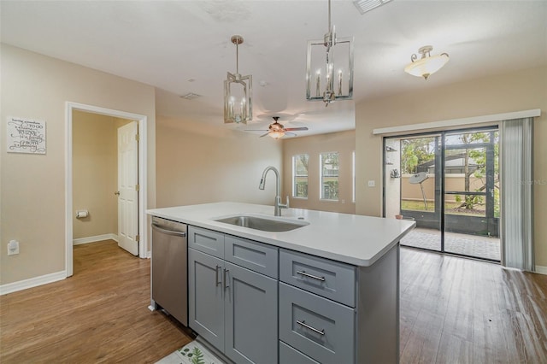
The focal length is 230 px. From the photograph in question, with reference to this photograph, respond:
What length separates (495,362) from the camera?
1.60m

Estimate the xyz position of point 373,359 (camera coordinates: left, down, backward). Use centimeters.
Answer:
(-48, 85, -111)

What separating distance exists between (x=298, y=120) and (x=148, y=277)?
15.4 ft

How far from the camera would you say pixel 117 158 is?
4.43m

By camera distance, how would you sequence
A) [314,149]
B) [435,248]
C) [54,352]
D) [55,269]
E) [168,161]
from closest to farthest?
[54,352]
[55,269]
[435,248]
[168,161]
[314,149]

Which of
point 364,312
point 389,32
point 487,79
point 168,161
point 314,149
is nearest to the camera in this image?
point 364,312

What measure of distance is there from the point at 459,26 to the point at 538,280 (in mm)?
3147

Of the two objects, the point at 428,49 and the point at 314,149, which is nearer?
the point at 428,49

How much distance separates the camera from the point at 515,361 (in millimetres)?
1607

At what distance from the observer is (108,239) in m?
4.68

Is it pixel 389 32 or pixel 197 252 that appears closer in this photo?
pixel 197 252

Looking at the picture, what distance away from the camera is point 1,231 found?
8.25 ft

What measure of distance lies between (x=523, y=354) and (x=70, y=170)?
4784 mm

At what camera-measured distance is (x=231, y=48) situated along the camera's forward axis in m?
2.63

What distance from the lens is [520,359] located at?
64.1 inches

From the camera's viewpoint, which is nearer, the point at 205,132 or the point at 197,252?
the point at 197,252

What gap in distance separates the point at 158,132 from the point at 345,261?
5481 millimetres

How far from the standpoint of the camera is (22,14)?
2080 millimetres

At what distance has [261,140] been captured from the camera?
25.8 feet

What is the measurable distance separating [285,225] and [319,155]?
20.6ft

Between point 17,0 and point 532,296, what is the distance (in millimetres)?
5618

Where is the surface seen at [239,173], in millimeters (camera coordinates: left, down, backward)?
(1061, -255, -7270)

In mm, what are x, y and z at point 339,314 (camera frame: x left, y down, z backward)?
(-286, 570, -998)
